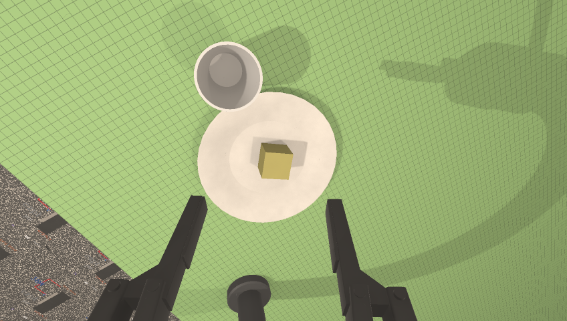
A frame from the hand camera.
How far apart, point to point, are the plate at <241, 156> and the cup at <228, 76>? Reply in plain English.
~5.0 inches
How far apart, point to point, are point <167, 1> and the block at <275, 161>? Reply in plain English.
~10.1 inches
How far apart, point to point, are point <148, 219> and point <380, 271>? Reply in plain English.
~20.5 inches
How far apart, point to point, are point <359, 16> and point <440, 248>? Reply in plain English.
~22.3 inches
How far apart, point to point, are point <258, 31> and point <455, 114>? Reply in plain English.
~15.8 inches
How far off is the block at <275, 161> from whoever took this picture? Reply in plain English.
Close to 16.5 inches.
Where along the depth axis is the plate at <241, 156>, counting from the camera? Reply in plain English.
Looks like 17.7 inches.
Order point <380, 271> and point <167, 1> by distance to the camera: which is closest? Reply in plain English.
Point <167, 1> is nearer the lens.
